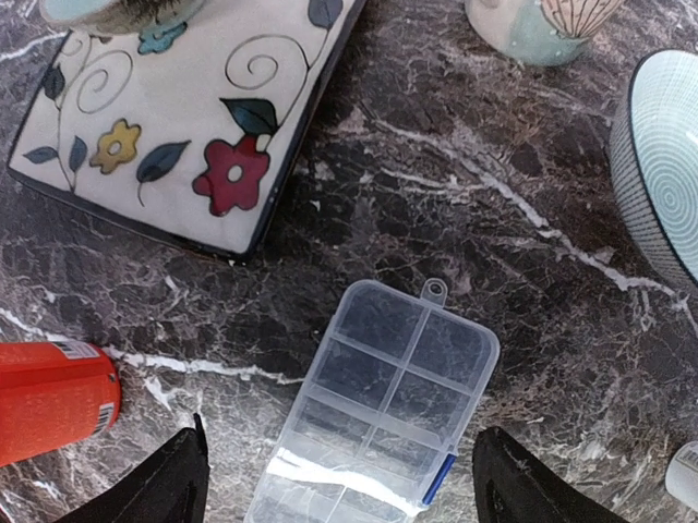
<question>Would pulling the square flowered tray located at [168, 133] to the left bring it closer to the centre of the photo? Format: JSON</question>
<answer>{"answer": "no"}</answer>
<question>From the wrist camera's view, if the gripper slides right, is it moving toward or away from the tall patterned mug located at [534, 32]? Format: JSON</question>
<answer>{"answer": "toward"}</answer>
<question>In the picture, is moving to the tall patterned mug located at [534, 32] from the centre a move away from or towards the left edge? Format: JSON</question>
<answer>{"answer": "away from"}</answer>
